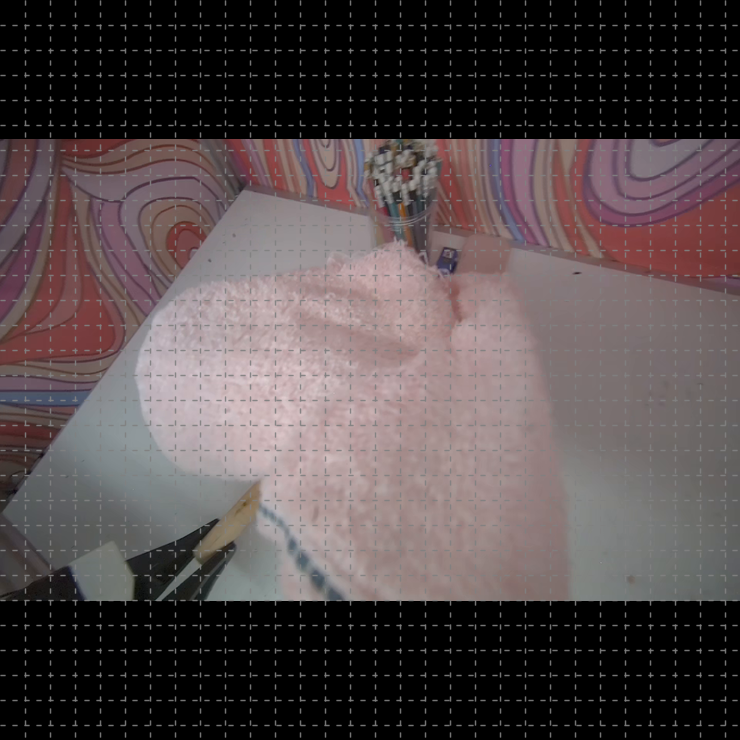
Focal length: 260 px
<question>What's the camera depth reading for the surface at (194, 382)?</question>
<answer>3.8in</answer>
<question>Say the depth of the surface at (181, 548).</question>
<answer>9.2in</answer>
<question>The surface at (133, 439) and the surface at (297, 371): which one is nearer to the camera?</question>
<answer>the surface at (297, 371)</answer>
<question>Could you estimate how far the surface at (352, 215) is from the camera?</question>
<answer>20.7in</answer>
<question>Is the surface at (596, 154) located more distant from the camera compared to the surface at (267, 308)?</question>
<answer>yes</answer>
